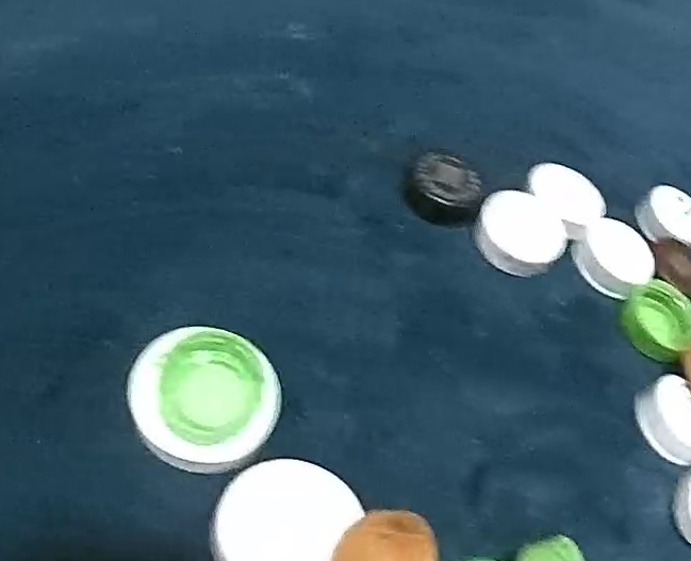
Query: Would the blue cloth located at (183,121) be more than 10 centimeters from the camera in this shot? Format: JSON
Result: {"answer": true}
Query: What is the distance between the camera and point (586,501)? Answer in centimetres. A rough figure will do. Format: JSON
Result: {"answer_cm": 18}
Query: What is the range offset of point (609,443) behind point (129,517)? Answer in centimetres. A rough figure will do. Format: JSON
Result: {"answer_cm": 4}
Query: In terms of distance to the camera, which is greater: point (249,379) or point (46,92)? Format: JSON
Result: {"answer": "point (46,92)"}
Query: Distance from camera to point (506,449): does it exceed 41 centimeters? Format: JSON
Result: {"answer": false}
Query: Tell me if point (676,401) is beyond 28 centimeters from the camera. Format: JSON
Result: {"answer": false}
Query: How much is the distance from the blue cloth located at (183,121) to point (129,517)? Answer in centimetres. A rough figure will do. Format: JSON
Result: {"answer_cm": 15}
